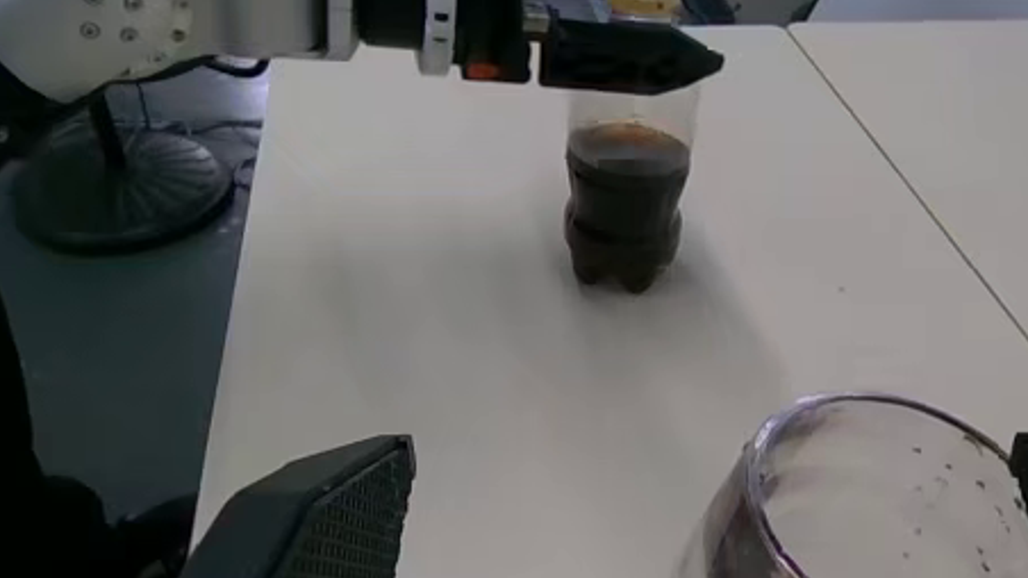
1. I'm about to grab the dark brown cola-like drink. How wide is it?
0.05 m
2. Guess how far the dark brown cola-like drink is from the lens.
0.40 m
